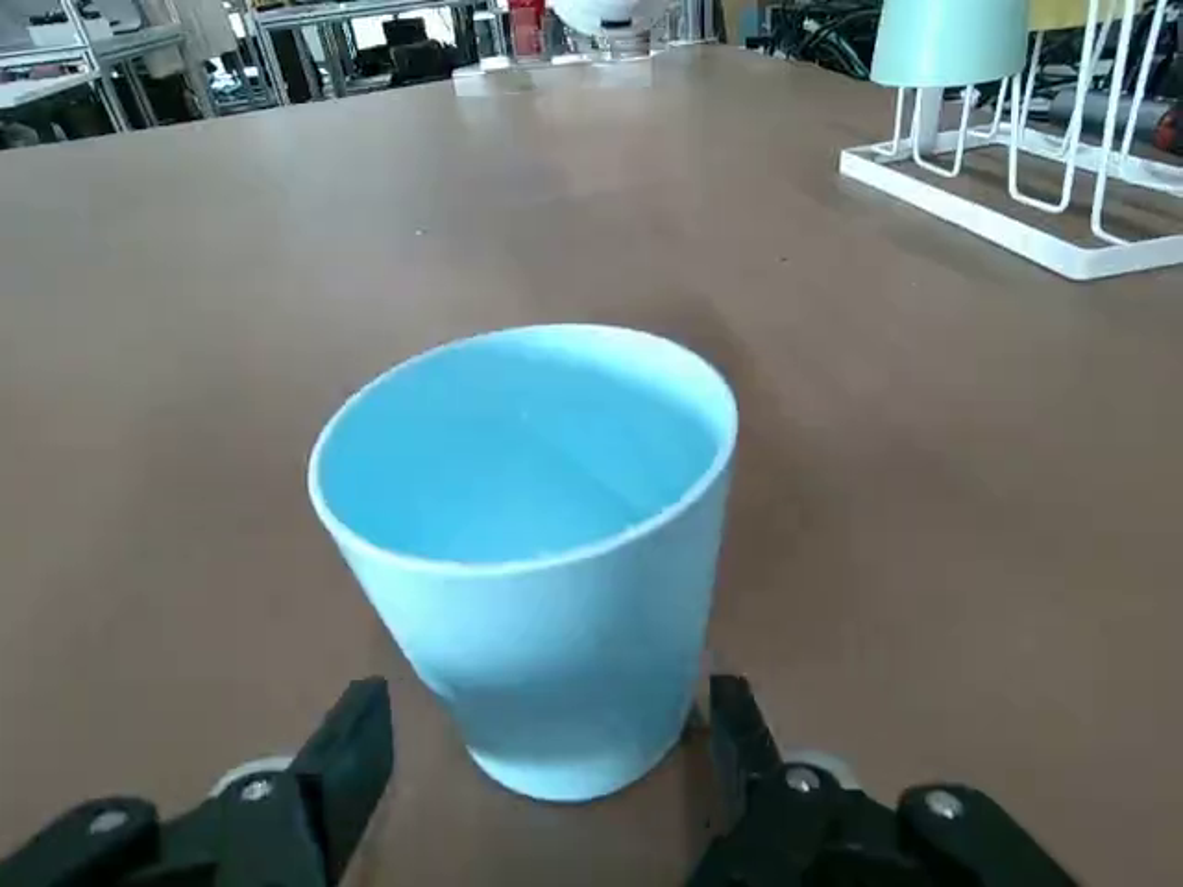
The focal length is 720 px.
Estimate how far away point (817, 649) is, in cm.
18.3
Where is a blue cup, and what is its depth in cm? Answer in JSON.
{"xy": [520, 488], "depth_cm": 17.2}
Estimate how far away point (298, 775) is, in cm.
10.8
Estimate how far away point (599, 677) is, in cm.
12.5
